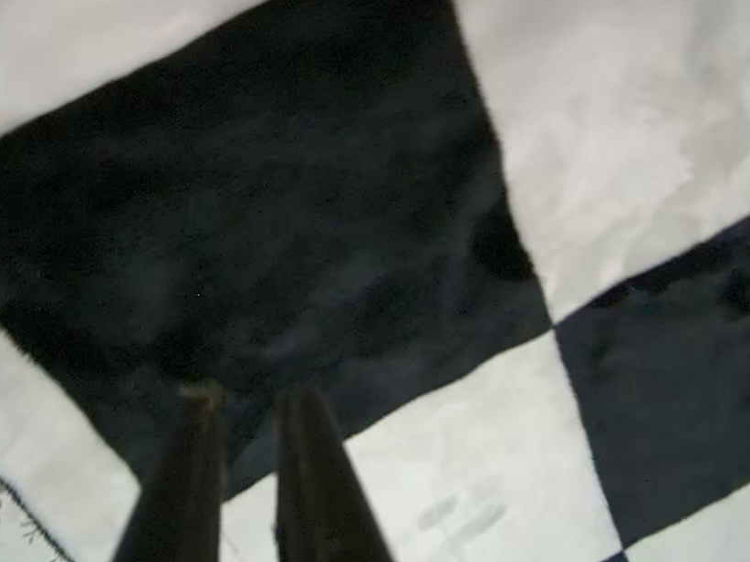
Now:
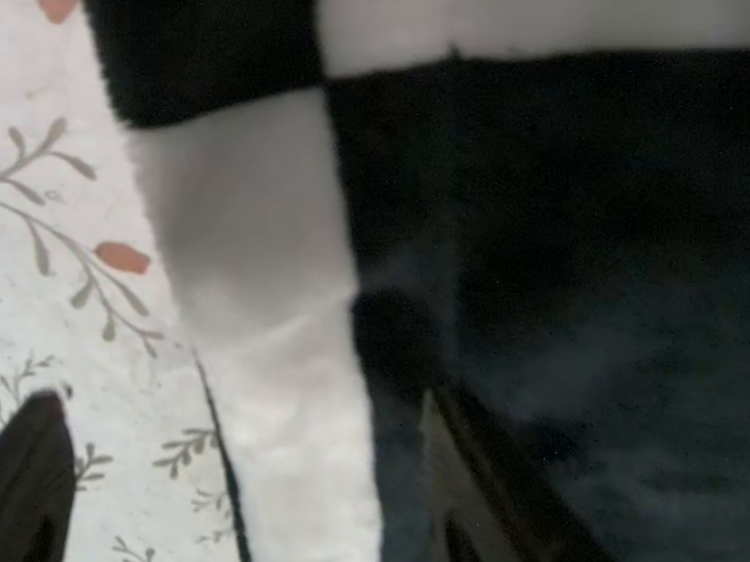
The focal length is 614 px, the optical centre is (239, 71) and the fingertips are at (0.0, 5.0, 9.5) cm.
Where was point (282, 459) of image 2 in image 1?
[24, 453]
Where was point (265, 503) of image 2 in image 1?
[37, 494]
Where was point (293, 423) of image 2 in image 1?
[12, 423]
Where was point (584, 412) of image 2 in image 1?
[181, 318]
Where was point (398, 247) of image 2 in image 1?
out of view
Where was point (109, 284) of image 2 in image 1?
out of view
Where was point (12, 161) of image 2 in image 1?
out of view
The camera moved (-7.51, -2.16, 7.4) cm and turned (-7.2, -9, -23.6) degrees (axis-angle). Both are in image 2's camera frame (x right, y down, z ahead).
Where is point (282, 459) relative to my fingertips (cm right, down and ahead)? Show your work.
Same point in image 1: (24, 453)
Lens distortion: small
Corrected for the turn = (24, 453) rotated by (7.2, 9, 23.6) degrees = (30, 254)
Disparity in x = 30 - 282 = -252 px
Pixels from centre = 30 - 239 = -209 px
Depth = (focal length × move right - pixels from centre × move ahead) / disparity = (614 × (-7.51) - (-209) × 7.4) / (-252) = (-4611.14 - (-1546.6)) / (-252) = -3064.54 / (-252) = 12.2 cm
Right of the camera ≈ 0.8 cm
Down from the camera ≈ 7.3 cm
Offset = (right, down, depth) - fingertips = (0.8, 7.3, 12.2) - (0.0, 5.0, 9.5) = (0.8, 2.3, 2.7) cm
Between the fingers? no
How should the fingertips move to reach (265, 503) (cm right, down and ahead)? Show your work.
Same point in image 1: (37, 494)
Lens distortion: small
Corrected for the turn = (37, 494) rotated by (7.2, 9, 23.6) degrees = (28, 290)
Disparity in x = 28 - 265 = -237 px
Pixels from centre = 28 - 239 = -211 px
Depth = (focal length × move right - pixels from centre × move ahead) / disparity = (614 × (-7.51) - (-211) × 7.4) / (-237) = (-4611.14 - (-1561.4)) / (-237) = -3049.74 / (-237) = 12.9 cm
Right of the camera ≈ 0.6 cm
Down from the camera ≈ 8.5 cm
Offset = (right, down, depth) - fingertips = (0.6, 8.5, 12.9) - (0.0, 5.0, 9.5) = (0.6, 3.5, 3.4) cm
Between the fingers? no
